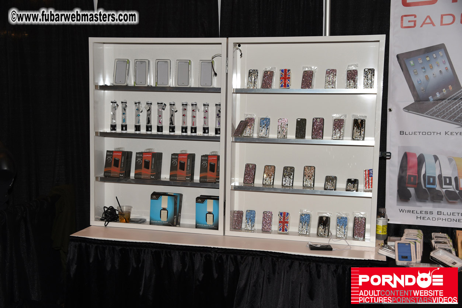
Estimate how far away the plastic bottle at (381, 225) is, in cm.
355.9
